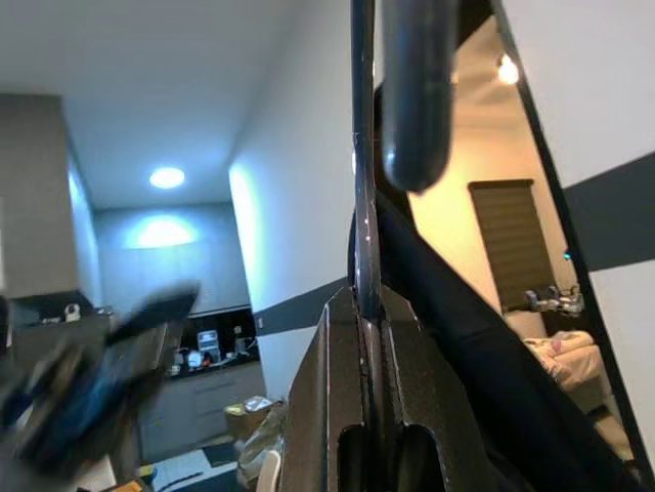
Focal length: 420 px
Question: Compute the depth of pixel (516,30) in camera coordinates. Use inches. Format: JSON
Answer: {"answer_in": 43.1}

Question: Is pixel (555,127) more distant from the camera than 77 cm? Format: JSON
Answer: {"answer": true}

